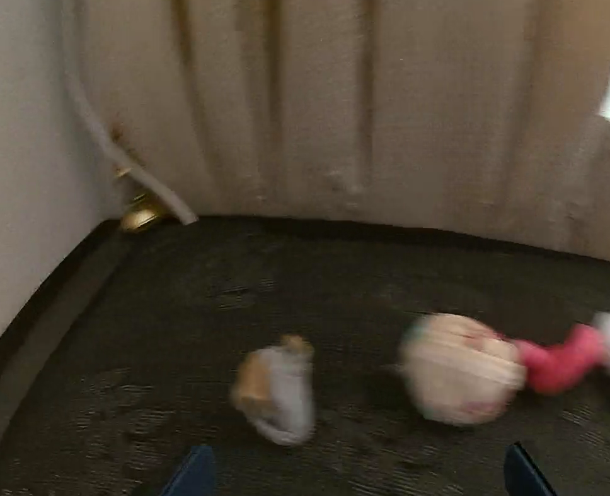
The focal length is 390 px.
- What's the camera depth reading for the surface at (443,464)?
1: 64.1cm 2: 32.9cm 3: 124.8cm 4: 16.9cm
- 4
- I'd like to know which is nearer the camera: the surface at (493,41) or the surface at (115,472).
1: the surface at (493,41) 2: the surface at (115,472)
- 2
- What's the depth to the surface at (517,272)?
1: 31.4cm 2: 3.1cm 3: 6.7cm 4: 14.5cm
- 1
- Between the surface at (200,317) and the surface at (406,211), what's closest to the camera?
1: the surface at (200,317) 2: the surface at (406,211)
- 1
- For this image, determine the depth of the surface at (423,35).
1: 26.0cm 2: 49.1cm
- 1
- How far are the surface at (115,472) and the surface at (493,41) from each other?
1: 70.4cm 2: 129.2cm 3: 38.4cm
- 3
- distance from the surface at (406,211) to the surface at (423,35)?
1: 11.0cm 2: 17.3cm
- 2
